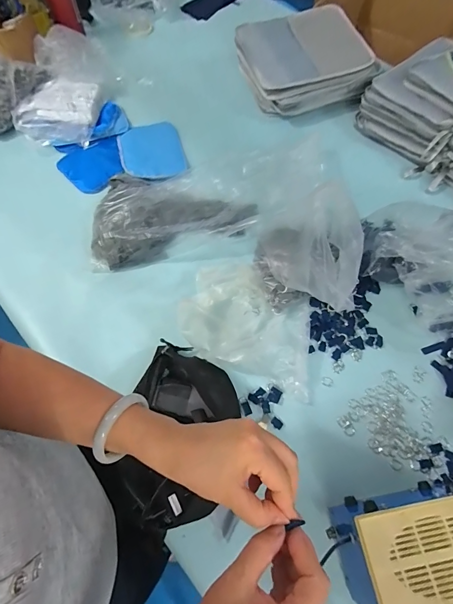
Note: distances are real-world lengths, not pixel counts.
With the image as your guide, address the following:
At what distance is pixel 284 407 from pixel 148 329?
0.940 feet

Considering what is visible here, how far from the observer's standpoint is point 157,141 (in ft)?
2.760

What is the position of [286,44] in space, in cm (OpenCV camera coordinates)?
(15.1, -64.8, 83.7)

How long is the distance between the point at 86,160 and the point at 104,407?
69.0 centimetres

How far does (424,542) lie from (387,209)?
522 mm

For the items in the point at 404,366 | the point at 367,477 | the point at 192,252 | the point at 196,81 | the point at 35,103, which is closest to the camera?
the point at 367,477

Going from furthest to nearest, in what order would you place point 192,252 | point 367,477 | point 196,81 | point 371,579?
point 196,81
point 192,252
point 367,477
point 371,579

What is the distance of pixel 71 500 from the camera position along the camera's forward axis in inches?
13.56

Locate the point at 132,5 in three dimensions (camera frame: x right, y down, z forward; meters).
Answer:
(-0.280, -0.883, 0.990)

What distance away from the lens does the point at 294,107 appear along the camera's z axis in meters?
0.831

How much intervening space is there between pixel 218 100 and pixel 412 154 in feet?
1.794

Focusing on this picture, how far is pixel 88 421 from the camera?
0.986 feet

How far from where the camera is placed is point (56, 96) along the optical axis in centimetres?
81.6

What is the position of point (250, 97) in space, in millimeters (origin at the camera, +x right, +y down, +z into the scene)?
(68, -581, 947)

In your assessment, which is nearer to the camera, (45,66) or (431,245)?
(431,245)

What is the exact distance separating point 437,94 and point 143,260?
0.742 meters

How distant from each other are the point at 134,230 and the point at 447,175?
701 millimetres

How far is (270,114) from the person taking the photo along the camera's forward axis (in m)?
0.867

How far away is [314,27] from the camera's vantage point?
2.704 feet

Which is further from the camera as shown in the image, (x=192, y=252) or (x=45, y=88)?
(x=45, y=88)

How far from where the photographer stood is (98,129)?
2.628 ft

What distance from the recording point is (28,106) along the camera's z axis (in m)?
0.796

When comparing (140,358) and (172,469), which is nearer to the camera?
(172,469)
